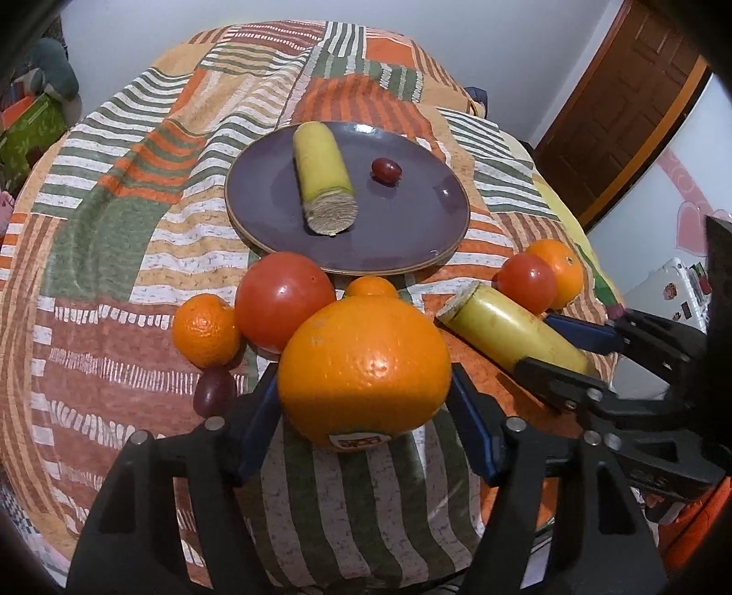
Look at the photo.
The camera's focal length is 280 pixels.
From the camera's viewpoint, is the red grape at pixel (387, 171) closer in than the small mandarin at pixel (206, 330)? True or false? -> false
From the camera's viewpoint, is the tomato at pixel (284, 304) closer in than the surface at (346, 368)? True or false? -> false
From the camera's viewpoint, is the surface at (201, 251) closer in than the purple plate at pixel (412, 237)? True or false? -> true
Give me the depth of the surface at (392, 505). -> About 9.6 cm from the camera.
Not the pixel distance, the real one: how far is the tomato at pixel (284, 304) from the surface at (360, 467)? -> 7.8 cm
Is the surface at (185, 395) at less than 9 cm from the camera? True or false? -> false
